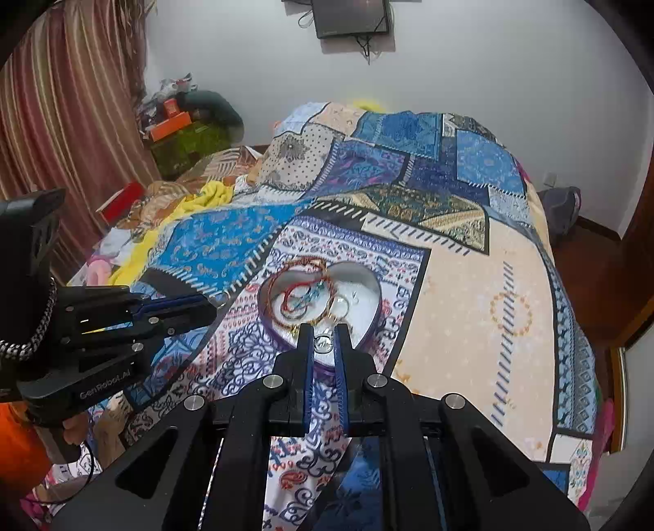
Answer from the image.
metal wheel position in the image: No metal wheel in view.
the bedspread at (469, 310) depth from viewpoint: 210 millimetres.
purple heart-shaped tin visible: Yes.
the point at (296, 391) distance to camera: 76 millimetres.
more distant of the point at (466, 349) / the point at (297, 206): The point at (297, 206).
